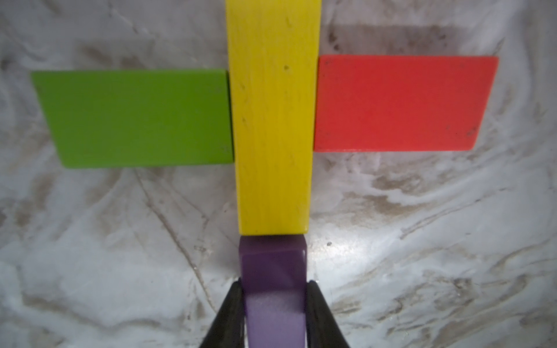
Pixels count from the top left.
The gripper is lined up with the yellow block at <273, 120> once it moves 1 millimetre to the left and 75 millimetres up.
The approach depth from the fingertips to the yellow block at <273, 120> is about 6 millimetres.
Distance from the claw tips to the purple block at <273, 300> is estimated at 6 millimetres.
